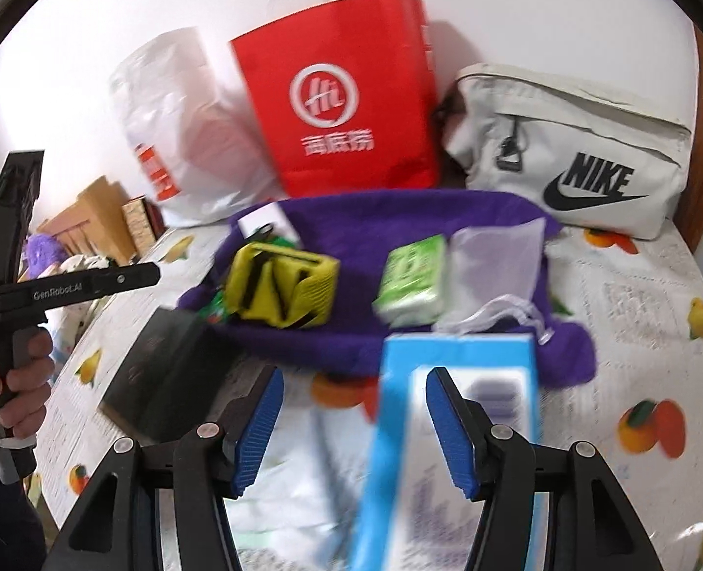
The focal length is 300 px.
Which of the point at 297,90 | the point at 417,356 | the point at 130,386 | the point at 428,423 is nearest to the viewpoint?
the point at 428,423

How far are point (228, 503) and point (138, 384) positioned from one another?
0.378ft

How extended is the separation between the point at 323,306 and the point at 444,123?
0.290 m

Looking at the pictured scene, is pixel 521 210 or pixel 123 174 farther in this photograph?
pixel 123 174

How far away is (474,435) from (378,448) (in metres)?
0.077

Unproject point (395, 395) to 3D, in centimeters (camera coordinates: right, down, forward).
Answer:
(2.3, 5.8, 15.1)

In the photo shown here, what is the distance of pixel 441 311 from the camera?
0.217 metres

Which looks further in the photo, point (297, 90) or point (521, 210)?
point (297, 90)

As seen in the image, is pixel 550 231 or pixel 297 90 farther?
pixel 297 90

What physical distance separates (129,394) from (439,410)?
0.228 metres

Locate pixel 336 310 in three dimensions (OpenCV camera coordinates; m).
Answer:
(-0.014, 0.023, 0.275)

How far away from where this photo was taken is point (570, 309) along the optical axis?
223 millimetres

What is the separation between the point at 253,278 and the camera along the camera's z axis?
0.916ft

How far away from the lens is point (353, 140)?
34.4cm

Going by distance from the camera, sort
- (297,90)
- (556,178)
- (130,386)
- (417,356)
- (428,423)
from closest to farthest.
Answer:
(428,423)
(417,356)
(130,386)
(556,178)
(297,90)

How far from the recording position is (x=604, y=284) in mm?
229

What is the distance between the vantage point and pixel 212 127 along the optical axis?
1.177 ft

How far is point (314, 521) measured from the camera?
15.4 cm

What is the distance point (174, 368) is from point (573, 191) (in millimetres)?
421

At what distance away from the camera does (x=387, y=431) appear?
13.8cm

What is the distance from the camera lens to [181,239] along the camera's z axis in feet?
1.524

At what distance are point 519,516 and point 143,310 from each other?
0.453 m

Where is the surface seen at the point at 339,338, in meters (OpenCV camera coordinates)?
(-0.008, 0.038, 0.211)
